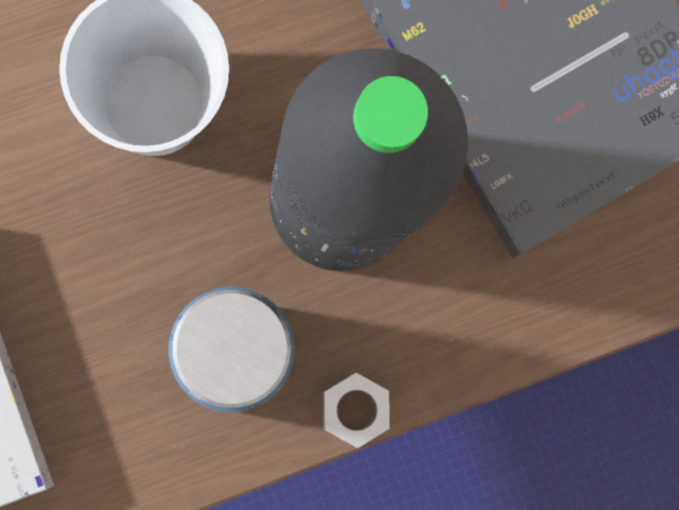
What's the as-the-crow-flies distance from the jar at (231, 350) to the cup at (144, 72), in metres?
=> Approximately 0.224 metres
Using depth, how far is the spot at (624, 190) from the spot at (474, 88), in metres?
=> Approximately 0.109 metres
If I'm looking through this camera, how far away is the nut at (377, 421), in metres?
=> Approximately 0.951 metres
Quick one: depth of the jar at (231, 350), in metres?
=> Approximately 0.832 metres
